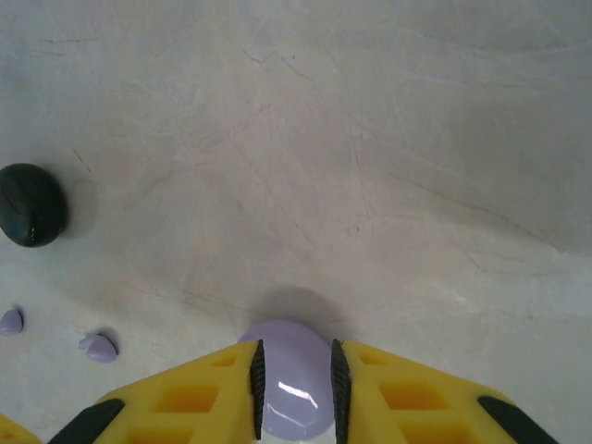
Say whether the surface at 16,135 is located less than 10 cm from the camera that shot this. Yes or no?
no
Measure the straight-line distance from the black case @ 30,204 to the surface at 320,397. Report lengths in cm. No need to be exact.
18
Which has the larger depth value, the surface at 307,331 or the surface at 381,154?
surface at 307,331
